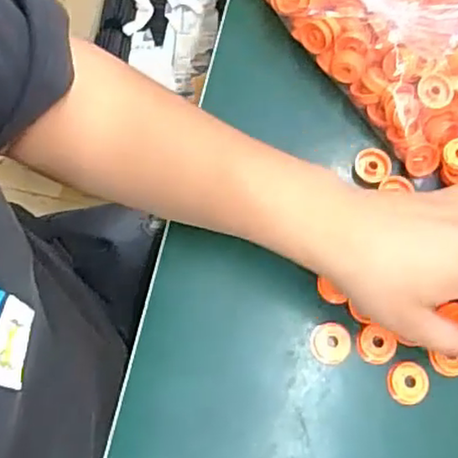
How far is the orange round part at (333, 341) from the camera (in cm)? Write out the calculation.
Opposite edges: (309, 343), (352, 343)
Actual size ≈ 2.8 cm
Apparent size = 352 - 309 = 43 px
Focal length ≈ 630 px
Distance from the camera = focal length * actual size / apparent size = 630 * 2.8 / 43 = 41.0 cm
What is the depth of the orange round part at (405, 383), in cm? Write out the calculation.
Opposite edges: (407, 361), (407, 406)
Actual size ≈ 2.8 cm
Apparent size = 406 - 361 = 45 px
Distance from the camera = focal length * actual size / apparent size = 630 * 2.8 / 45 = 39.2 cm
